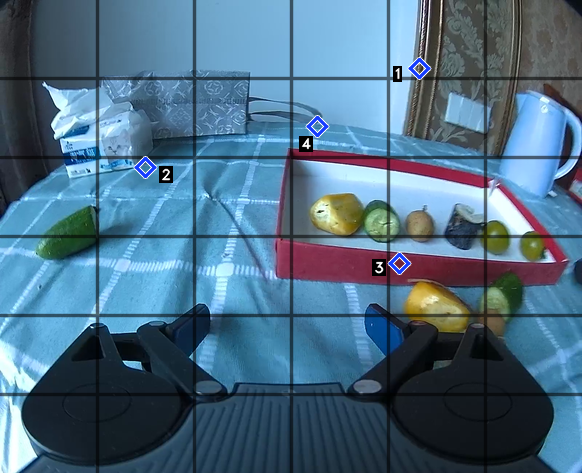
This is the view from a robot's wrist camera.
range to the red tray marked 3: 17.4 centimetres.
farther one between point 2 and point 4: Point 4.
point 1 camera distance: 54.3 centimetres.
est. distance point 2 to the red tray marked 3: 34.5 centimetres.
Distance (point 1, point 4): 34.4 centimetres.
